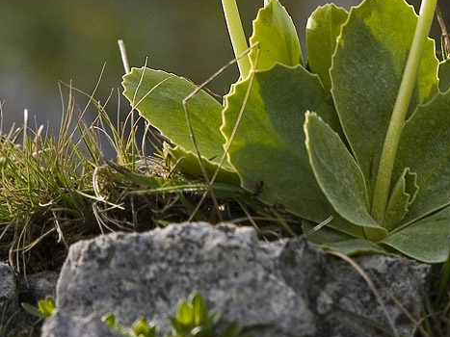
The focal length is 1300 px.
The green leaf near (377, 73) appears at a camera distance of 36.3 centimeters.
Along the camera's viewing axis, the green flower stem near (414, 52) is 33.8 centimeters out.
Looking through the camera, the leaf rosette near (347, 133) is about 35.7 centimeters away.
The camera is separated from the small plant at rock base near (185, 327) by 29.8 centimeters.
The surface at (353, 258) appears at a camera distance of 33.0 centimeters.
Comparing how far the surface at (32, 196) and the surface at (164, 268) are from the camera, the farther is the surface at (32, 196).
